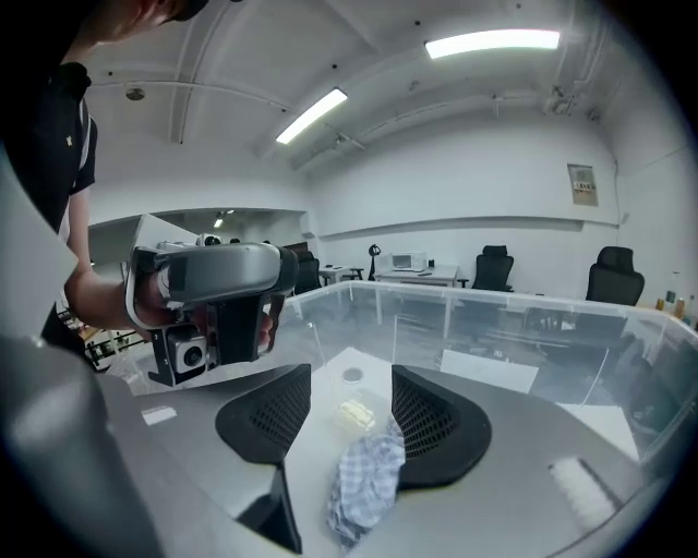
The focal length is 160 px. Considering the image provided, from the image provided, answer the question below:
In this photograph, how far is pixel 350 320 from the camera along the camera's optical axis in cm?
38.6

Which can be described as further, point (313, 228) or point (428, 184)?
point (313, 228)

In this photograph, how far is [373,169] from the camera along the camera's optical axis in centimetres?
260.6

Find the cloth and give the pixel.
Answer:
(365, 481)

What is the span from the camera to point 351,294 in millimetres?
373

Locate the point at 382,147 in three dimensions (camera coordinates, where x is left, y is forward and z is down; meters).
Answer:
(-0.606, 2.377, -2.363)

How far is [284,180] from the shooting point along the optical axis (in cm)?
315.4

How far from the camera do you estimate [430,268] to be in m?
2.208

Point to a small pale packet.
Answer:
(354, 415)

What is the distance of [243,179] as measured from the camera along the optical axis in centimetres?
253.7

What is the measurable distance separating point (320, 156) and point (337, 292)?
11.938 feet

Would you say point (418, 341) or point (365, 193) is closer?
point (418, 341)

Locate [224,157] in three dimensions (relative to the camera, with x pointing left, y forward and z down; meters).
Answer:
(2.266, 2.159, -2.301)

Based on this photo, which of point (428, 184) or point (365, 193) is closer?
point (428, 184)

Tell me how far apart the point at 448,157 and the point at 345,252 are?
2612 millimetres

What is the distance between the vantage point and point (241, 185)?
253.4 centimetres

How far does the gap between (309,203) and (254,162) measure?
1.506m

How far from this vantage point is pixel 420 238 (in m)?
2.544

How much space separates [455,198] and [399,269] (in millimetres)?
1356
